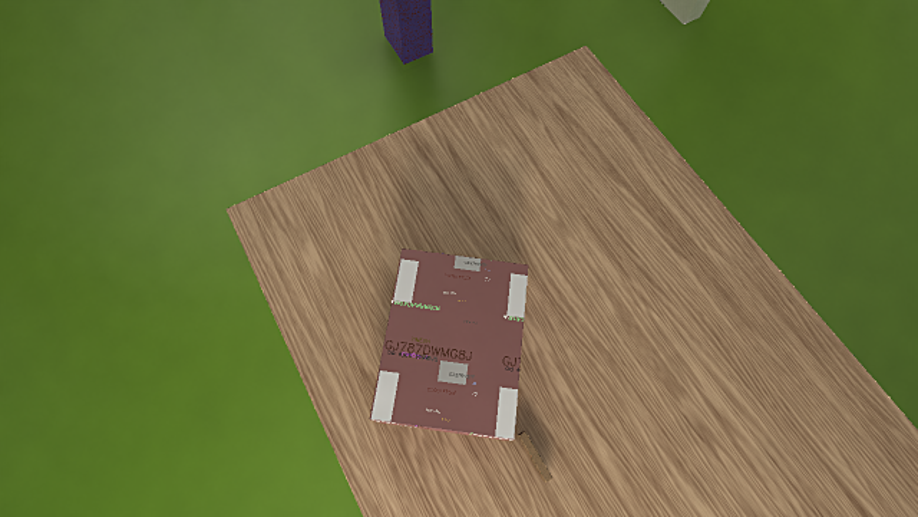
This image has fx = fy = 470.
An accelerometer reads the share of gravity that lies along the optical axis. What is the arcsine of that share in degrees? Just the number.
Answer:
69
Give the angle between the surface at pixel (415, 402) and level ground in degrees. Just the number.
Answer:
0
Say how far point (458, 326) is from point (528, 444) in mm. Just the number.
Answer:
193
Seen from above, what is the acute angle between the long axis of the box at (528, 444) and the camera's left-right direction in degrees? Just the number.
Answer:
60
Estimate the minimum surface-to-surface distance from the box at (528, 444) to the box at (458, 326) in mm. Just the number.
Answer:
16
